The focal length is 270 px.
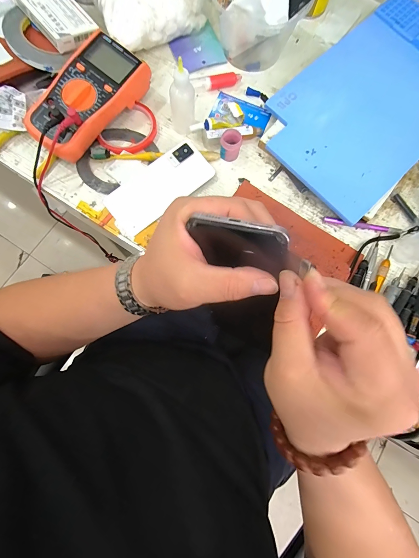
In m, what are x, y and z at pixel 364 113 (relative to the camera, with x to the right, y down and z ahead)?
(0.238, -0.254, 0.411)

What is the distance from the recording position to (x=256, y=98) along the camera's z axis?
1.424 feet

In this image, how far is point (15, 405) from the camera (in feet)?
0.692

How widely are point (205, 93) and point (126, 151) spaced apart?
163 millimetres

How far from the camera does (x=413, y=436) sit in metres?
0.341

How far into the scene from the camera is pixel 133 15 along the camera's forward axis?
1.259 ft

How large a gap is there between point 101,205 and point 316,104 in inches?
13.96

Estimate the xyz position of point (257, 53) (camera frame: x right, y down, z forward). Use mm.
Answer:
(75, -355, 421)

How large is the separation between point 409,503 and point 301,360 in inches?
55.18

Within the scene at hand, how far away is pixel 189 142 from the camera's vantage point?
0.398 meters

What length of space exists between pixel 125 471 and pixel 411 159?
20.71 inches

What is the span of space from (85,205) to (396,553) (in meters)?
0.498

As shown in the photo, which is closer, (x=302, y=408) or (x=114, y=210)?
(x=302, y=408)

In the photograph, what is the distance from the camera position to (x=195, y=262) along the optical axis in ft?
0.622

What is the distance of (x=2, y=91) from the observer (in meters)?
0.385

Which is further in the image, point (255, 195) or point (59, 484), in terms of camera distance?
point (255, 195)

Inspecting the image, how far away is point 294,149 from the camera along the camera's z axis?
38.8 cm

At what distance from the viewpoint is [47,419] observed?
0.702ft

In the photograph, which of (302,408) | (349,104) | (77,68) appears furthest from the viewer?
(349,104)

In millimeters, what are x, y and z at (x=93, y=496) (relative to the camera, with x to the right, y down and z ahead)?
(-82, 154, 189)

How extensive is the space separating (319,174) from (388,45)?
265 mm

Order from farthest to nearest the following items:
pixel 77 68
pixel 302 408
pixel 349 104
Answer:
pixel 349 104 > pixel 77 68 > pixel 302 408
